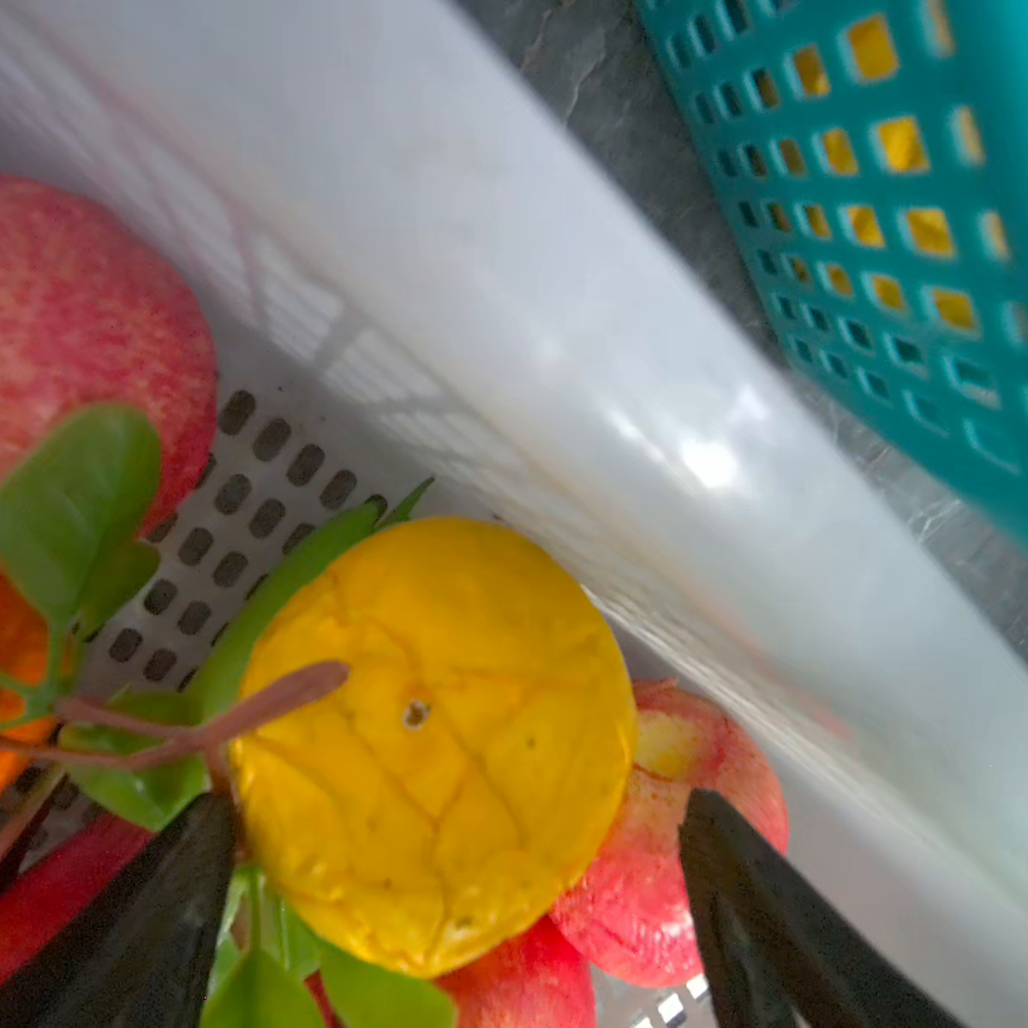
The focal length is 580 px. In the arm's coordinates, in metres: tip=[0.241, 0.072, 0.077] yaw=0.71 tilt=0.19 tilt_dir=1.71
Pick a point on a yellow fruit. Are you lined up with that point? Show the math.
Yellow fruit: pixel (437, 738)
Spot straight below the gripper: (450, 824)
Gap right in the image ≈ -0.003 m
Gap up in the image ≈ 0.022 m
Image right, in the arm's axes = (cos(yaw), sin(yaw)) = (cos(0.71), sin(0.71)) = (0.758, 0.652)
Image up, in the arm's axes = (-sin(yaw), cos(yaw)) = (-0.652, 0.758)
Move = gap right × image right + gap up × image up = -0.003 × (0.758, 0.652) + 0.022 × (-0.652, 0.758) = (-0.017, 0.015) m
New position = tip + move = (0.241, 0.072) + (-0.017, 0.015) = (0.224, 0.087) m
Length of the move = √((-0.017)² + 0.015²) = 0.023 m
Lined up (within 0.02 m)? 0.023 ≥ 0.02, so no
